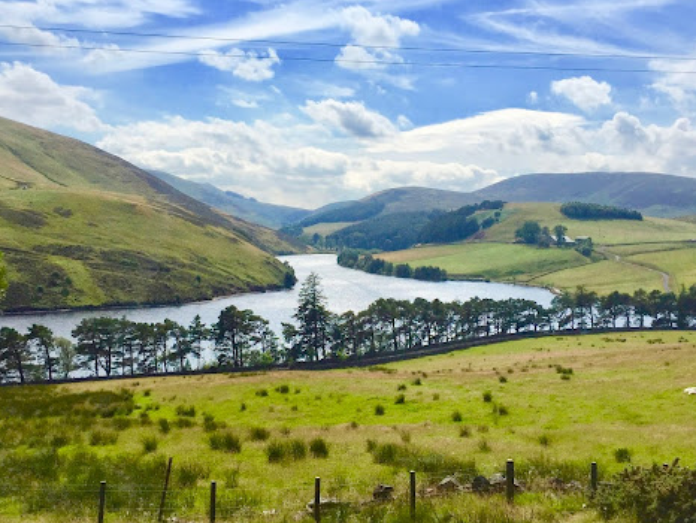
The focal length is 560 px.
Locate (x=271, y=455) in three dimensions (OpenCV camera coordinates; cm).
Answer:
(-306, 763, 2257)

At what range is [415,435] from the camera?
87.0 ft

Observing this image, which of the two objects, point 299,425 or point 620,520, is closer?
point 620,520

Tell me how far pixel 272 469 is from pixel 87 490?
20.4 ft

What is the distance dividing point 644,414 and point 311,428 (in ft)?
56.8

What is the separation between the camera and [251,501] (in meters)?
16.6

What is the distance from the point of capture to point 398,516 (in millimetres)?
14600

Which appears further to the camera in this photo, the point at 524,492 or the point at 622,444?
the point at 622,444

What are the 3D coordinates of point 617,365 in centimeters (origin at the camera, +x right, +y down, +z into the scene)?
(2259, 869, 4836)

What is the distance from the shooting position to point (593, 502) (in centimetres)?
1508

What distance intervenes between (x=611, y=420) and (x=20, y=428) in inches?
1226

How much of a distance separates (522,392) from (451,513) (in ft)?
86.5

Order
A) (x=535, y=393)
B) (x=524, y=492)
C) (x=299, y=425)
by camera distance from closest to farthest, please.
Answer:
(x=524, y=492) → (x=299, y=425) → (x=535, y=393)

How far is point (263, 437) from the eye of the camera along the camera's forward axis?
2605 centimetres

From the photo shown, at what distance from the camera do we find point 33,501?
1772 cm

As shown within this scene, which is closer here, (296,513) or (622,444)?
(296,513)

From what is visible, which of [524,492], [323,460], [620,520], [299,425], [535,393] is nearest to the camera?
[620,520]

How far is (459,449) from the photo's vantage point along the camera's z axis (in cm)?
2339

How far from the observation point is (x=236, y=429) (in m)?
28.1

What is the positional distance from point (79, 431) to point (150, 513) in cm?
1622

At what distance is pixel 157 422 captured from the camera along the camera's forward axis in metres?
31.9

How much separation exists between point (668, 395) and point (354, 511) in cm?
2608

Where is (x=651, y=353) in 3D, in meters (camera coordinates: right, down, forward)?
(28.25, 8.52, 53.65)
